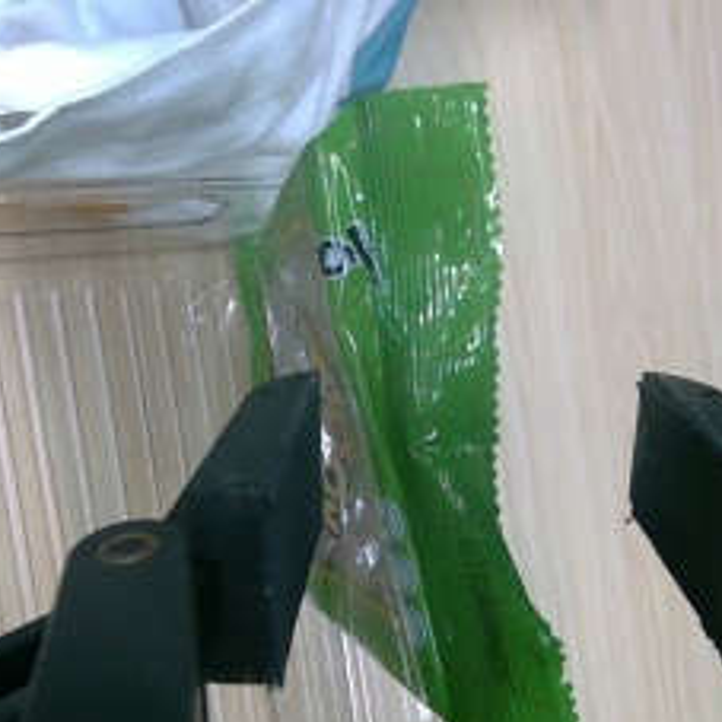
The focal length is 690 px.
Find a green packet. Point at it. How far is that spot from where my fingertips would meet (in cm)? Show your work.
Where the fingertips would meet: at (473, 421), depth ≈ 11.2 cm
Green packet: at (370, 265), depth ≈ 11.9 cm
Ahead = object depth - fingertip depth = 11.9 - 11.2 = 0.7 cm
Right of the fingertips ≈ -1.7 cm
Down from the fingertips ≈ -2.6 cm
Total distance = √(ahead² + right² + down²) = √(0.7² + (-1.7)² + (-2.6)²) = 3.2 cm
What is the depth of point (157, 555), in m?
0.07
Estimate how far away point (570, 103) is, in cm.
30.7
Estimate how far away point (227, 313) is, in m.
0.24
